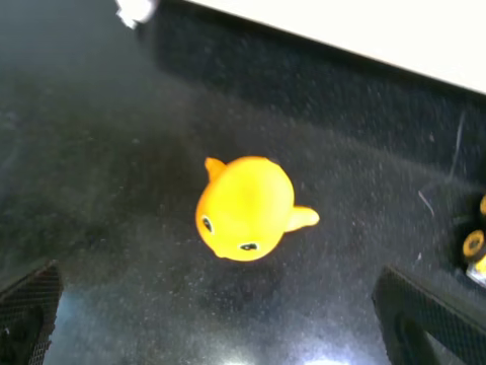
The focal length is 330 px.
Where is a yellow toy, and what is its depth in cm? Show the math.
Location: (248, 212)
Opposite edges: (198, 229), (286, 175)
Size in pixels = √((286 - 198)² + (229 - 175)²) = 103 px
Actual size ≈ 6.7 cm
Depth = focal length × actual size / size in pixels = 330 × 6.7 / 103 = 21.5 cm
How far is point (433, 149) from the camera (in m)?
0.320
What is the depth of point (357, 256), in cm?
30.4
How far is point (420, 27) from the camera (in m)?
0.255
